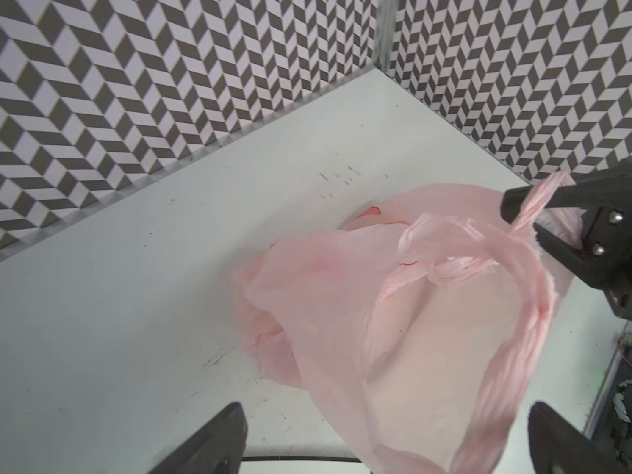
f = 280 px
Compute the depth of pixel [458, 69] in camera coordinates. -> 22.2 inches
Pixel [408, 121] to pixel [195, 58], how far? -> 15.0 inches
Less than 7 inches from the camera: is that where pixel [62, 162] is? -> no
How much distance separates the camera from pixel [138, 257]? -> 17.9 inches
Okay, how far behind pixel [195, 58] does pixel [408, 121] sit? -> 4.3 inches
